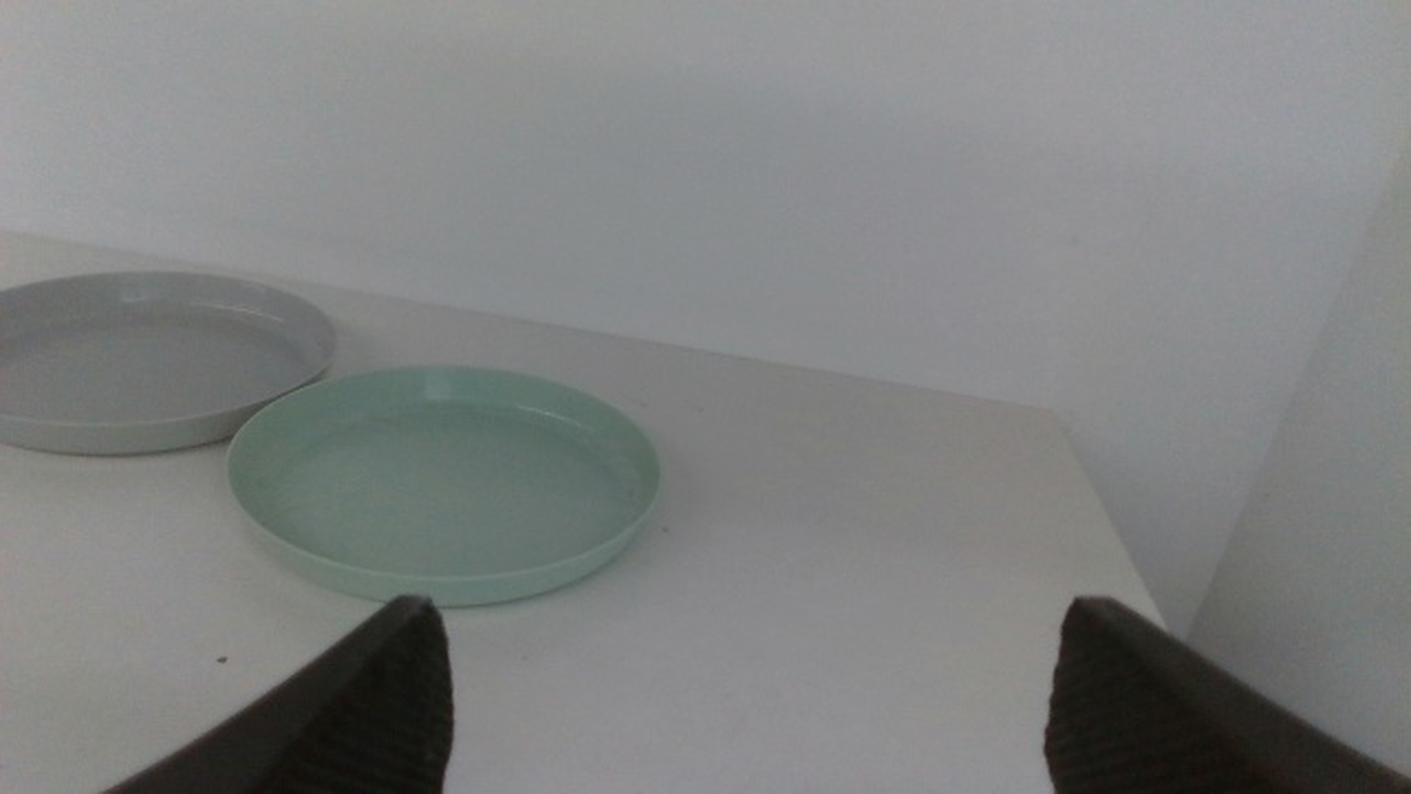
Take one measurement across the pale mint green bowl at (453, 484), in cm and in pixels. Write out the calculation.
Physical size ~ 17.9 cm
Opposite edges: (232, 486), (658, 486)
Size in pixels = 658 - 232 = 426 px
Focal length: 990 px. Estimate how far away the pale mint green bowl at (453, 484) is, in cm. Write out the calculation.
Distance = focal length * physical size / size in pixels = 990 * 17.9 / 426 = 41.6 cm
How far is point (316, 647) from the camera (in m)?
0.346
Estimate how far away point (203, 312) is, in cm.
59.1
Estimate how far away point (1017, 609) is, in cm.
42.9
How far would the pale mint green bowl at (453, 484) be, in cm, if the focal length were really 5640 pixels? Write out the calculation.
Distance = focal length * physical size / size in pixels = 5640 * 17.9 / 426 = 237.0 cm
